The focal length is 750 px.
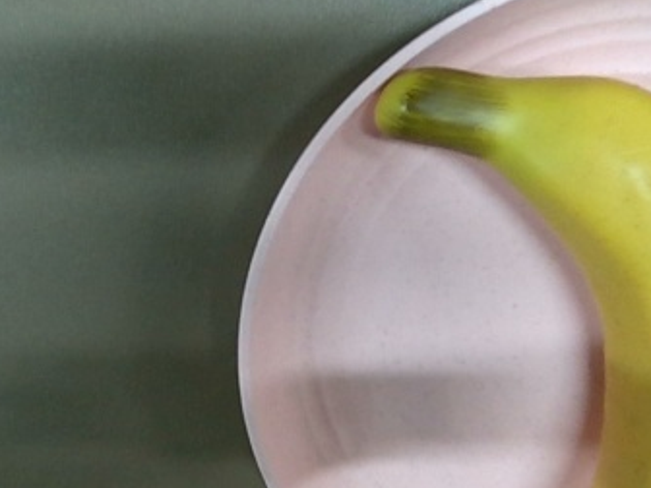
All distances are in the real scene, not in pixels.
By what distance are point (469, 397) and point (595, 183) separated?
7.8 centimetres

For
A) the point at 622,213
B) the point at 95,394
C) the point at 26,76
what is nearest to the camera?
the point at 622,213

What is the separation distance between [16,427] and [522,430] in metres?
0.156

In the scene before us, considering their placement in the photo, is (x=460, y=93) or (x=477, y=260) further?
(x=477, y=260)

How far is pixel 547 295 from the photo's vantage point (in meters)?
0.206

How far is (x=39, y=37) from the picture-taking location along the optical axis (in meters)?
0.199

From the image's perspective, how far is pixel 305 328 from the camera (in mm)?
206

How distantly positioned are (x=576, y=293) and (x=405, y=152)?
0.199 feet

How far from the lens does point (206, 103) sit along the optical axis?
0.202 m

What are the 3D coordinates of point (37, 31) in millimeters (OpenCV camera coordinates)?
(-78, -57, 198)

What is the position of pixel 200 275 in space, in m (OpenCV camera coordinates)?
(-0.036, 0.009, 0.215)

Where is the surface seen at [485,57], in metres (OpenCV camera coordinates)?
(0.038, -0.045, 0.185)

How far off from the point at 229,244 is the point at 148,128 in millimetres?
39

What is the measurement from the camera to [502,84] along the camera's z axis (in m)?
0.169

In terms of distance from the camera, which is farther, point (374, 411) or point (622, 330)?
point (374, 411)

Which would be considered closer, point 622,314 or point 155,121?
point 622,314

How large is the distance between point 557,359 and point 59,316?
14.5cm

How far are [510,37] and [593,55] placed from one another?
0.072ft

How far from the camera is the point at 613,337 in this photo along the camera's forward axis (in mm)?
186

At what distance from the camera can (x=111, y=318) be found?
22.0cm

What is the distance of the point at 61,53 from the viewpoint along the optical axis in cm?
20.0

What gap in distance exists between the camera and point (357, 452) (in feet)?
0.722

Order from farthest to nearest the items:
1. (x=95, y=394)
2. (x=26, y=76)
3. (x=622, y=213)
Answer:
(x=95, y=394) → (x=26, y=76) → (x=622, y=213)
